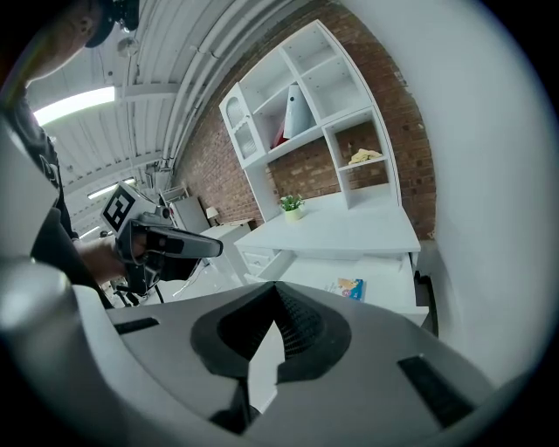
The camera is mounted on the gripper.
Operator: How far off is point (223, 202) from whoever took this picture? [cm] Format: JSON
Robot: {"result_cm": 213.6}
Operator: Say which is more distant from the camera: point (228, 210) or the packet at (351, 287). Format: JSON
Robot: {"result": "point (228, 210)"}
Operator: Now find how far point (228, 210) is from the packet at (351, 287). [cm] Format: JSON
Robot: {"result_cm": 207.0}
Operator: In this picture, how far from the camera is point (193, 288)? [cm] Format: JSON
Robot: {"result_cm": 188.5}
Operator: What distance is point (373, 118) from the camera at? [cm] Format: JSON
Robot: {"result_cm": 50.2}
